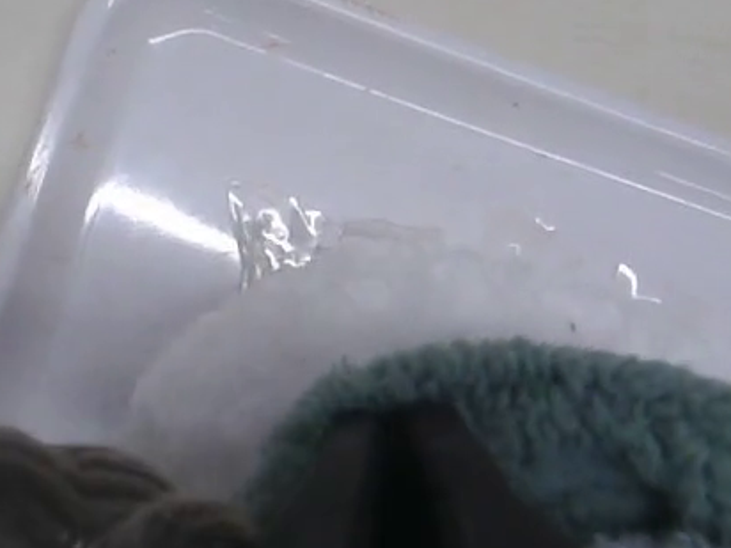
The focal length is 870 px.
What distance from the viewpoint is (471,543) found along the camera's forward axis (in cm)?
8.1

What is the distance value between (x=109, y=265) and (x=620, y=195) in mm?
143

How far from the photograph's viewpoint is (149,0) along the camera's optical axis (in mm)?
234

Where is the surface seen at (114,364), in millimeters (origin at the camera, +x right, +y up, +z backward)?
(-66, -24, -230)

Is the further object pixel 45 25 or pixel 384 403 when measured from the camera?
pixel 45 25

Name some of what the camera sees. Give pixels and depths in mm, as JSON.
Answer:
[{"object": "tray", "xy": [327, 109], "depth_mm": 240}]

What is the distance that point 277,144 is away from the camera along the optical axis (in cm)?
23.8

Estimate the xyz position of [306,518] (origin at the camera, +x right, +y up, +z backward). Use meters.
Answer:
(-0.006, -0.024, -0.086)

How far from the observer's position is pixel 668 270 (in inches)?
9.94

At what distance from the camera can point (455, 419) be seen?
112 millimetres

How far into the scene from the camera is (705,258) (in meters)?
0.254

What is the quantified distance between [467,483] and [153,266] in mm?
156

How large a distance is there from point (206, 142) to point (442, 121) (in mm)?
65

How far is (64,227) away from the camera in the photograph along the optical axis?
22.9 cm

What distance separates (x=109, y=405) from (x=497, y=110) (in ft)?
0.434

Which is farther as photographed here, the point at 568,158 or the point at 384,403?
the point at 568,158

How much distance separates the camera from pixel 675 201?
253mm

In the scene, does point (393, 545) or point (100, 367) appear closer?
point (393, 545)
